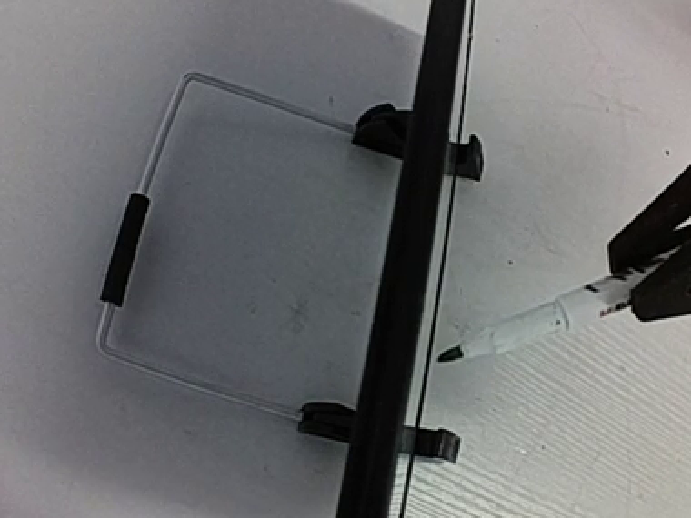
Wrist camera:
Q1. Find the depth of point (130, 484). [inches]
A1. Maybe 9.9 inches.

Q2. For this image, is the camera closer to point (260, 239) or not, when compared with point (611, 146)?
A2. yep

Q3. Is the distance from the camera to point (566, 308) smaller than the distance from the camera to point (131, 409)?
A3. yep

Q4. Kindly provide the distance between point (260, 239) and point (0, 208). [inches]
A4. It's about 5.3 inches.

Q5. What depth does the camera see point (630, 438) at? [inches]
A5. I'd estimate 12.3 inches.

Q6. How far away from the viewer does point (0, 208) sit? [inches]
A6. The camera is 11.0 inches from point (0, 208).

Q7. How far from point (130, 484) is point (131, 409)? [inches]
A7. I get 1.3 inches.

